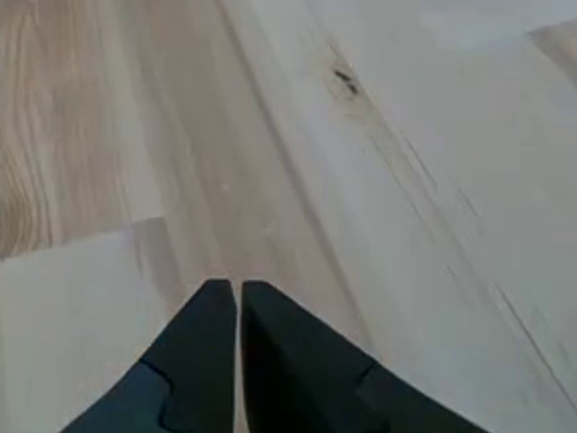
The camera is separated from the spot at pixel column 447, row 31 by 20.9 centimetres.
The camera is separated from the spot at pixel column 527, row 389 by 14.3 centimetres.
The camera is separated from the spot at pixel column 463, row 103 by 19.1 centimetres.
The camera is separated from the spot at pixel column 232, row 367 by 7.8 centimetres.
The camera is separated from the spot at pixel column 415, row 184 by 17.5 centimetres.
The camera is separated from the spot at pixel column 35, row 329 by 15.2 centimetres.
